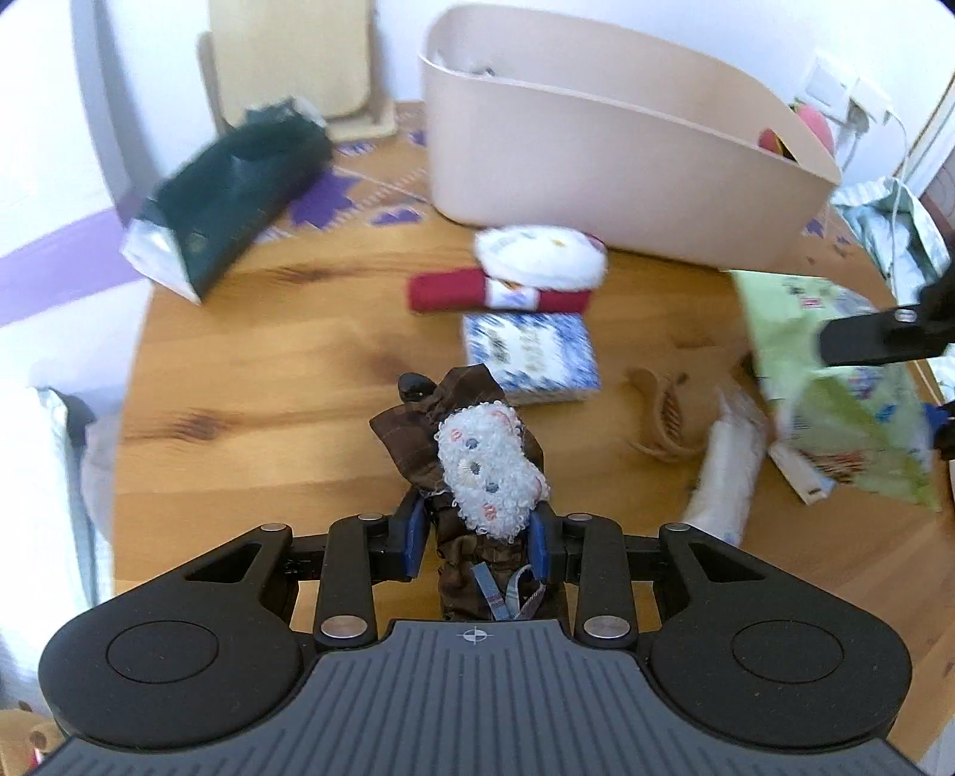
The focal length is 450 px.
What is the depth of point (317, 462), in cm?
21.1
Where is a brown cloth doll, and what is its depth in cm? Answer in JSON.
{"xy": [406, 427], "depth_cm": 14.1}
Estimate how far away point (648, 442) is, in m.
0.230
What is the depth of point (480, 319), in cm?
23.5
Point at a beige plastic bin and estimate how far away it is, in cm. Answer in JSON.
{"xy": [621, 135], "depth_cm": 19.9}
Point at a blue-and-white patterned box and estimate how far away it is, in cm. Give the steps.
Pixel: (538, 357)
Opposite edges: (467, 359), (595, 357)
Size in the image = sqrt((595 - 467)^2 + (359 - 357)^2) = 128 px
Physical size ≈ 6.7 cm
Distance from the camera = focal length * physical size / size in the image = 450 * 6.7 / 128 = 23.6 cm
